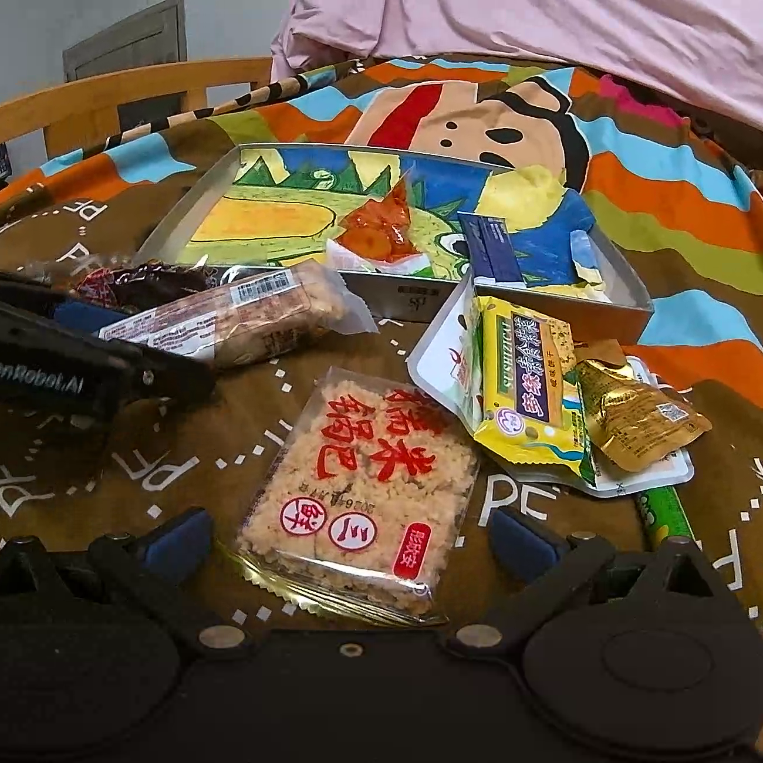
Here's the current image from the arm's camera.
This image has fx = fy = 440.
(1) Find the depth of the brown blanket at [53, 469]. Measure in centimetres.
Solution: The camera is 15.6 centimetres from the brown blanket at [53, 469].
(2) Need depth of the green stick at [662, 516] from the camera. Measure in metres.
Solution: 0.143 metres or so.
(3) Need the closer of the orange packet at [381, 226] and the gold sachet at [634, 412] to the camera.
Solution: the gold sachet
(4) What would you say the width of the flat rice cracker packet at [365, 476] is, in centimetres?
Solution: About 7.3 centimetres across.
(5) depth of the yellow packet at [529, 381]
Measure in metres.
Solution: It's 0.185 metres away.
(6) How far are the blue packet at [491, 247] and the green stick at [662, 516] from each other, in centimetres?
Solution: Around 24.8 centimetres.
